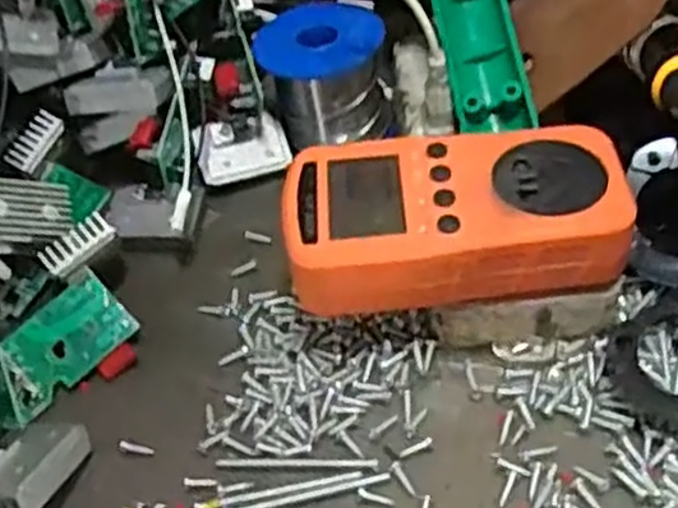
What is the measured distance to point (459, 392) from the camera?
0.342m

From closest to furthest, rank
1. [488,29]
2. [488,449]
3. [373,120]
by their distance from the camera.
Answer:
1. [488,449]
2. [488,29]
3. [373,120]

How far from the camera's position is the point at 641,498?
0.304 m

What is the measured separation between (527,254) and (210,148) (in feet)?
0.598

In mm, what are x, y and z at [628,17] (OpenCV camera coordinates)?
(122, -99, 362)

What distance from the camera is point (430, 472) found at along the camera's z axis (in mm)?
321

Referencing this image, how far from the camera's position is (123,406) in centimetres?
35.7

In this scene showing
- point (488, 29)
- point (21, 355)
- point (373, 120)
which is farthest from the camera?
point (373, 120)

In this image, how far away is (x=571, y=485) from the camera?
310mm

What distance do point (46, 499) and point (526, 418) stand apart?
0.178 meters

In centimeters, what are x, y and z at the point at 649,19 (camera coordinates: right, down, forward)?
(12.9, -9.7, 35.8)

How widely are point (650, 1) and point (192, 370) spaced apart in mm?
244

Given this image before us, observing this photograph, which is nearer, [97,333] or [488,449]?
[488,449]

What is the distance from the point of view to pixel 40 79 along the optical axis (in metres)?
0.422

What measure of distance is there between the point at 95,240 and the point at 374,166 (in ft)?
0.402

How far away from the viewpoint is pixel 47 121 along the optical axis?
0.411 meters

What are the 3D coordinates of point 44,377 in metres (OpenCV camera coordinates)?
(-0.121, 0.050, 0.357)

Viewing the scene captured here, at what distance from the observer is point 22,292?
1.293ft

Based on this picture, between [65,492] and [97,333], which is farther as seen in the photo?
[97,333]

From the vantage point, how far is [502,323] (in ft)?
1.117

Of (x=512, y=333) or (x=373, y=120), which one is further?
(x=373, y=120)

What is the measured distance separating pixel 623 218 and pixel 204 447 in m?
0.179

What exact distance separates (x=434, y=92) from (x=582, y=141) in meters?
0.080
